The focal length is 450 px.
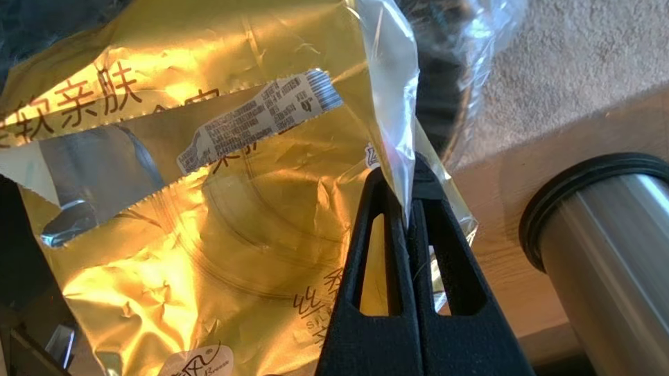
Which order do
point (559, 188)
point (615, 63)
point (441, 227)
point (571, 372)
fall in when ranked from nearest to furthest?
point (441, 227), point (615, 63), point (559, 188), point (571, 372)

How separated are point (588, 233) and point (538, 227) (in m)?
0.085

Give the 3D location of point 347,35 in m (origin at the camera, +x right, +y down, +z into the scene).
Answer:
(0.003, -0.037, 0.110)

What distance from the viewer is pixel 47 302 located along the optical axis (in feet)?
1.449

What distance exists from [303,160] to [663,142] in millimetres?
603

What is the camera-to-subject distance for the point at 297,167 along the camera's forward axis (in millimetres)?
133

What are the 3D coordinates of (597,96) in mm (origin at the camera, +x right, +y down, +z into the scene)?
(311, -108, 507)

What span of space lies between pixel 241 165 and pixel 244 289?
0.130 feet

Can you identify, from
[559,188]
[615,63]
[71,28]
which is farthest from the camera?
[559,188]

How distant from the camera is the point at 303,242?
0.142 m

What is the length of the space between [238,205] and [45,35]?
0.480 ft

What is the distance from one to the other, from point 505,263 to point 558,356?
317 mm

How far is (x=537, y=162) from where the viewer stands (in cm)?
56.9

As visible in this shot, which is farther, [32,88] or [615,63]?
[615,63]

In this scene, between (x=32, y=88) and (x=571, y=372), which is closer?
(x=32, y=88)

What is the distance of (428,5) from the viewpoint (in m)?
0.162

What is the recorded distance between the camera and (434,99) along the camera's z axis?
0.174m

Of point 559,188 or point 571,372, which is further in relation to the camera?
point 571,372

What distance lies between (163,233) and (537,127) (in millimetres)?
509

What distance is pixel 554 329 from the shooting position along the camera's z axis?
2.638ft

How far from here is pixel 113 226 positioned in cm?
13.4

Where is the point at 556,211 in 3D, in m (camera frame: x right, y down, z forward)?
(0.307, 0.033, 0.597)

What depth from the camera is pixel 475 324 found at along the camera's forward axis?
80 millimetres
